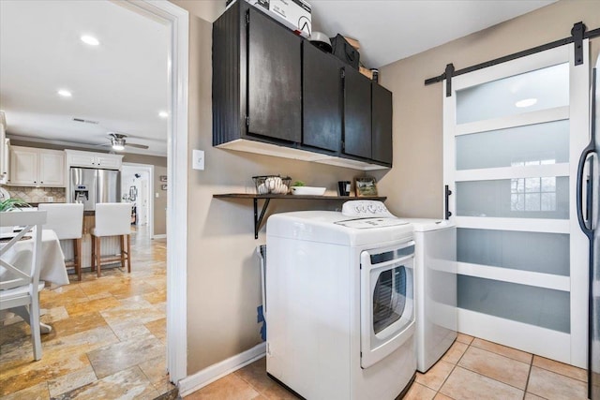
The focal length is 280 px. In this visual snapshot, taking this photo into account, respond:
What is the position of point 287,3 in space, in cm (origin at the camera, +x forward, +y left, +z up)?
(170, 8, 121)

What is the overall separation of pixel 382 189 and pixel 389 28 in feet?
4.74

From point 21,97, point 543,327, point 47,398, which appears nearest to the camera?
point 47,398

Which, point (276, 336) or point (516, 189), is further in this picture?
point (516, 189)

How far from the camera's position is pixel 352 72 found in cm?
222

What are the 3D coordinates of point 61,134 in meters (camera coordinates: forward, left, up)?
(5.39, 4.65, 1.28)

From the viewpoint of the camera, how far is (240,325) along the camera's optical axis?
5.96 ft

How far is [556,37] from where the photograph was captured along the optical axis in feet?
6.40

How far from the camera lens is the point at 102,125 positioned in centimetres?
482

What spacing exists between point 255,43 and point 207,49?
0.34m

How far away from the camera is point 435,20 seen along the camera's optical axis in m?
2.14

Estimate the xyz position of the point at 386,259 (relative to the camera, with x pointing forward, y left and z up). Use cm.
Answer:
(137, -43, -30)

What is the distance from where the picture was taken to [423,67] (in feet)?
8.48

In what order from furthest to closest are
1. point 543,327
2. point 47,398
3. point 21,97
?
point 21,97, point 543,327, point 47,398

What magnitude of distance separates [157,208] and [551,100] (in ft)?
26.1

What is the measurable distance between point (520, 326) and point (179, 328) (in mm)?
2394

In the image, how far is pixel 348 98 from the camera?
7.16ft

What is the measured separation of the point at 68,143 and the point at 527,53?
25.8ft

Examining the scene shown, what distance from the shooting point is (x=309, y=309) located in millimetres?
1422

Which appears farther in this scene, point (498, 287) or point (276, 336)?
point (498, 287)

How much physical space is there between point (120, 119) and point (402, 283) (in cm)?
483

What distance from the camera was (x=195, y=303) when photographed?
63.1 inches
